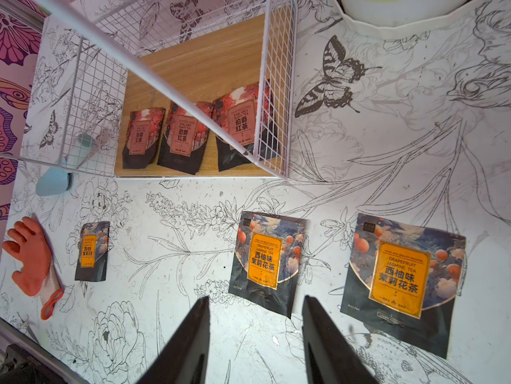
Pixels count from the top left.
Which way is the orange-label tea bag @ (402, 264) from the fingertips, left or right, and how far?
0.13 metres right

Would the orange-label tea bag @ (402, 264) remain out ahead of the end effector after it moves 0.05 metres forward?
yes

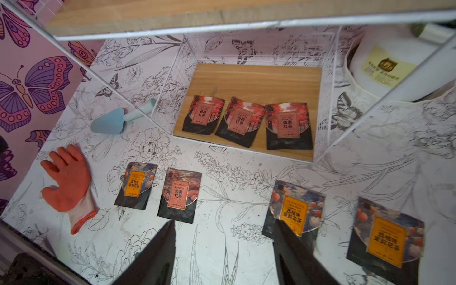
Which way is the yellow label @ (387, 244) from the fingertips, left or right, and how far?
0.23 metres right

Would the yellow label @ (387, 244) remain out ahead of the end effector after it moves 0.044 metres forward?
yes

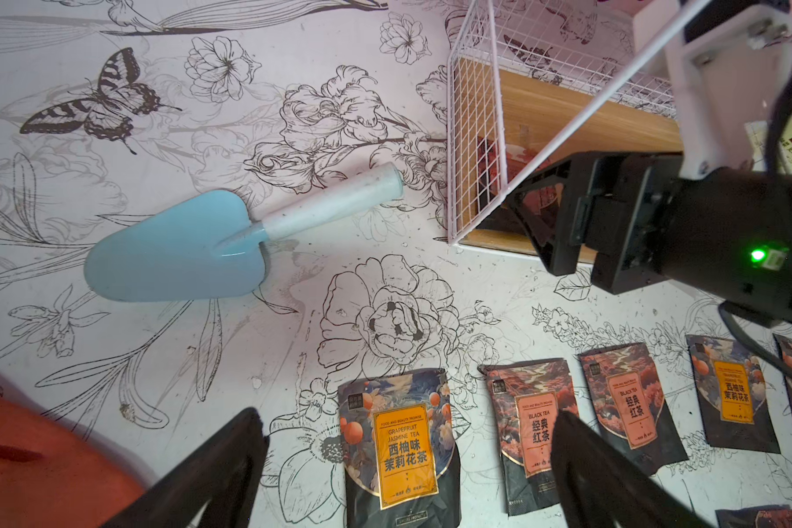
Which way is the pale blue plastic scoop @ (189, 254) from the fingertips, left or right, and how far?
0.14 metres left

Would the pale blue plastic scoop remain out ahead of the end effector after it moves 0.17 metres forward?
no

